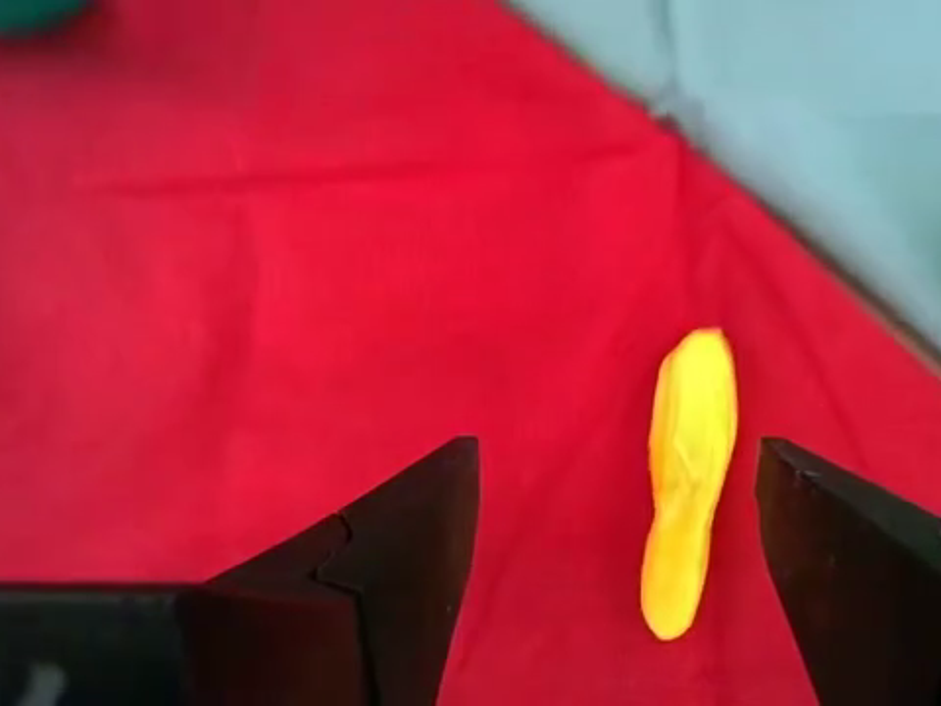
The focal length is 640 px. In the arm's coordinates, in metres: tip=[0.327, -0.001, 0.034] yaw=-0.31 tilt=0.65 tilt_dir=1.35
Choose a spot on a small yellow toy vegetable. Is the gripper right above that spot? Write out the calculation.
Small yellow toy vegetable: at (685, 481)
Spot straight below the gripper: (603, 488)
Error right in the image ≈ 0.016 m
Error up in the image ≈ 0.001 m
Image right, in the arm's axes = (cos(yaw), sin(yaw)) = (cos(-0.31), sin(-0.31)) = (0.952, -0.305)
Image up, in the arm's axes = (-sin(yaw), cos(yaw)) = (0.305, 0.952)
Move = error right * image right + error up * image up = 0.016 * (0.952, -0.305) + 0.001 * (0.305, 0.952) = (0.016, -0.004) m
Goal = tip + move = (0.327, -0.001) + (0.016, -0.004) = (0.343, -0.005) m
Length of the move = sqrt(0.016^2 + (-0.004)^2) = 0.016 m
Lined up (within 0.02 m)? 0.016 < 0.02, so yes
